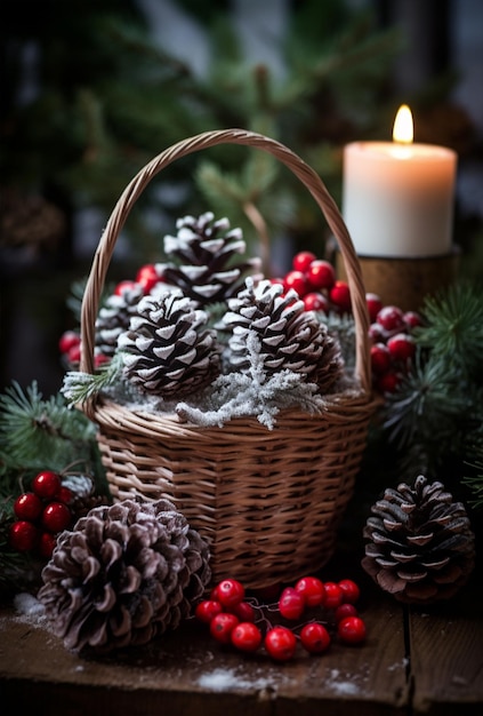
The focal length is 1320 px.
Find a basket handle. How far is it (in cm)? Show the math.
Position in the image: (192, 148)
Edge pixels: (105, 228), (352, 244)
Size in the image = √((352 − 105)² + (244 − 228)²) = 248 px
Physical size ≈ 15.2 cm
Distance = focal length × physical size / size in the image = 1320 × 15.2 / 248 = 80.9 cm
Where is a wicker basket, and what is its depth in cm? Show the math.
Position in the image: (241, 459)
Edge pixels: (190, 140), (268, 582)
Size in the image = √((268 − 190)² + (582 − 140)²) = 449 px
Physical size ≈ 27.7 cm
Distance = focal length × physical size / size in the image = 1320 × 27.7 / 449 = 81.4 cm
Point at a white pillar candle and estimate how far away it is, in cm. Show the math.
Position in the image: (399, 196)
Edge pixels: (401, 108), (408, 255)
Size in the image = √((408 − 401)² + (255 − 108)²) = 147 px
Physical size ≈ 10.9 cm
Distance = focal length × physical size / size in the image = 1320 × 10.9 / 147 = 97.9 cm
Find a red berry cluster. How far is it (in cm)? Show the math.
Position in the image: (289, 606)
Edge pixels: (198, 618), (360, 618)
Size in the image = 360 − 198 = 162 px
Physical size ≈ 9.8 cm
Distance = focal length × physical size / size in the image = 1320 × 9.8 / 162 = 79.9 cm
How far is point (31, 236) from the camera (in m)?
1.26
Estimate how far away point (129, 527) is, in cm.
77.8
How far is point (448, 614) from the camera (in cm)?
82.2
